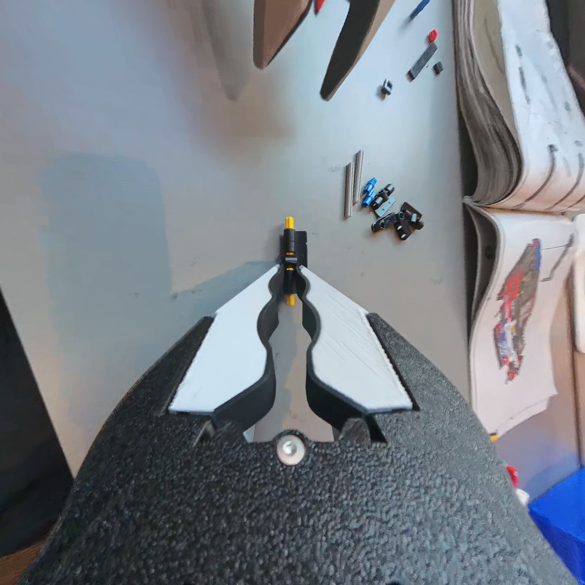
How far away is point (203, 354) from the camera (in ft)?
0.258

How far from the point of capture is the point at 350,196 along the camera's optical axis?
0.177 metres

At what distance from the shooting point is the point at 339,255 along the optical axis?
0.586 ft

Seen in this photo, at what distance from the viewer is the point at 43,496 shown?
0.574ft

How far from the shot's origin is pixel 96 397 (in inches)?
4.49

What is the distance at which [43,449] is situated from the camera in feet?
0.558

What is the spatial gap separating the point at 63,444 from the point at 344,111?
0.831ft

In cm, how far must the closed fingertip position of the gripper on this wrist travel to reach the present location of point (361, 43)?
12.1

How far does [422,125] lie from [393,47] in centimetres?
6.4

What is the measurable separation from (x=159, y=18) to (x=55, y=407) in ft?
0.636

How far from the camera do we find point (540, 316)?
0.318 m

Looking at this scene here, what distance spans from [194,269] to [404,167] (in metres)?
0.190

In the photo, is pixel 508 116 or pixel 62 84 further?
pixel 508 116

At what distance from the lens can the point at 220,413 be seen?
0.206 feet

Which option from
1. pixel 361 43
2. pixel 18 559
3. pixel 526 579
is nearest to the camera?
pixel 526 579

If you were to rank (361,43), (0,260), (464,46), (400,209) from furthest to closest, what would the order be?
(464,46), (400,209), (361,43), (0,260)

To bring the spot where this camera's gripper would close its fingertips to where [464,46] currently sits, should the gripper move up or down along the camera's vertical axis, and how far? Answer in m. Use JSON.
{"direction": "up", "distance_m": 0.215}

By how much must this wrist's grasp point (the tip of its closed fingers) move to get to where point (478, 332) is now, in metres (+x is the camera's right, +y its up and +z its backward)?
(0.194, -0.056, -0.102)

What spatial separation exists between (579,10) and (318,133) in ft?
1.631

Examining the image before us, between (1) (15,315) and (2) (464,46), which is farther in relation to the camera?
(2) (464,46)

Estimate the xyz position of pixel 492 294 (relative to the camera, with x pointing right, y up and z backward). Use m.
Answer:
(0.194, -0.002, -0.239)

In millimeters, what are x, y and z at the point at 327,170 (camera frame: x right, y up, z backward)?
(25, 86, -173)

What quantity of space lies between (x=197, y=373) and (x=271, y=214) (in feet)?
0.363

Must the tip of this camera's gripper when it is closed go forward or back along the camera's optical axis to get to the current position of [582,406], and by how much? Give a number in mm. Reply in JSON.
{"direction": "forward", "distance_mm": 264}

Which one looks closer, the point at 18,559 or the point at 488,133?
the point at 488,133

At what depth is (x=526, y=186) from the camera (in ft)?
0.698

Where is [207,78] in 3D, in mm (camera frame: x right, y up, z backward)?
(-47, 118, -136)
